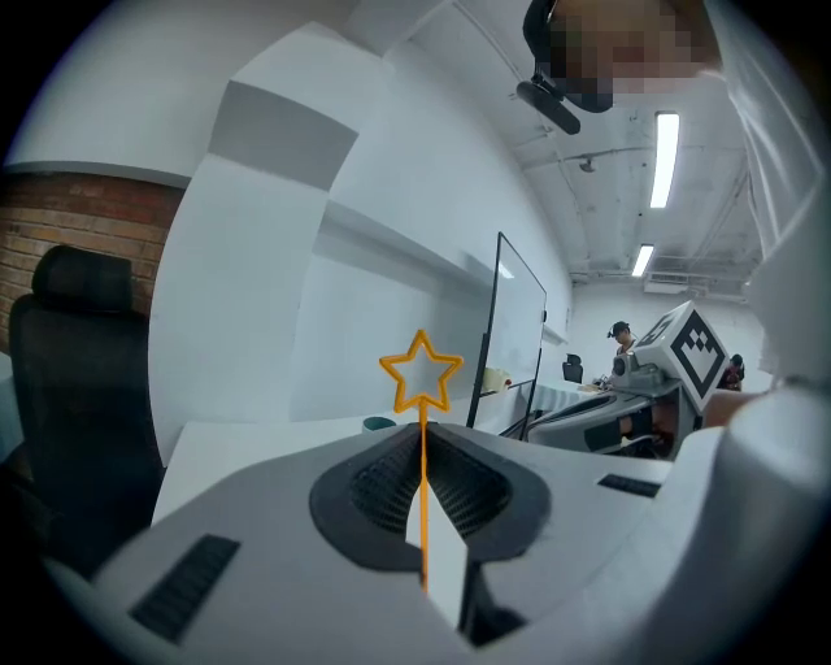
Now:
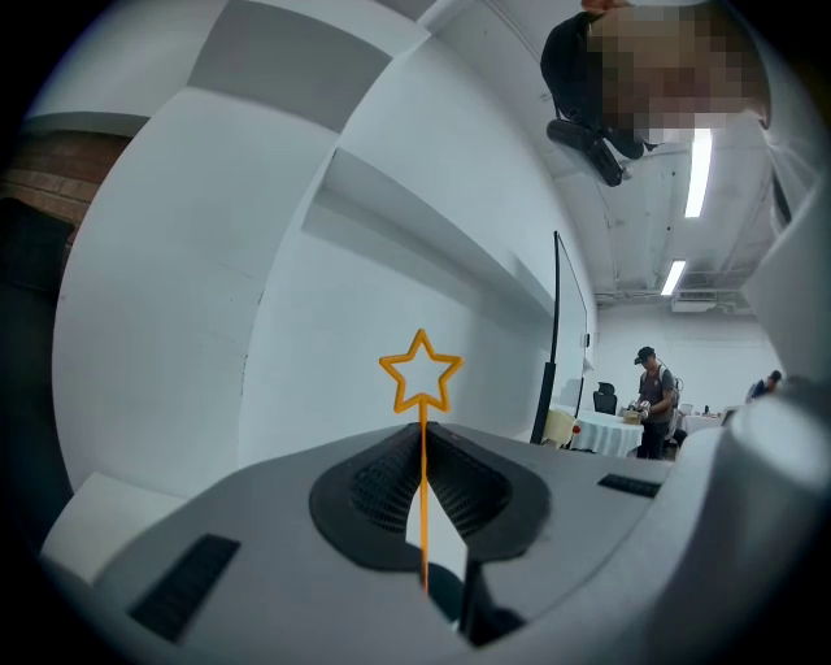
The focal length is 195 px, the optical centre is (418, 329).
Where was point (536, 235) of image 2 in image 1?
[493, 230]
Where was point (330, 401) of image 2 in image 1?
[334, 362]
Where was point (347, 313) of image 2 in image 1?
[341, 305]
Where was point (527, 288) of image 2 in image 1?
[478, 278]
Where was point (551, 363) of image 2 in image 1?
[487, 334]
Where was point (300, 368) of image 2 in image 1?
[314, 341]
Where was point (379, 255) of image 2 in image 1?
[361, 263]
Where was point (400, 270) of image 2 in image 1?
[376, 272]
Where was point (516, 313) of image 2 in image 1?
[474, 296]
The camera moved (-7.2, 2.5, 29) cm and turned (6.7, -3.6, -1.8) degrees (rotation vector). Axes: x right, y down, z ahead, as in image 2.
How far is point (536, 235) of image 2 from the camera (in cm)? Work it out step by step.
Match in image 1: (493, 230)
Lens distortion: too large to triangulate
Depth: about 99.2 cm
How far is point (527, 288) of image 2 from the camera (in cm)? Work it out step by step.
Match in image 1: (478, 278)
Lens distortion: too large to triangulate
Depth: about 83.4 cm
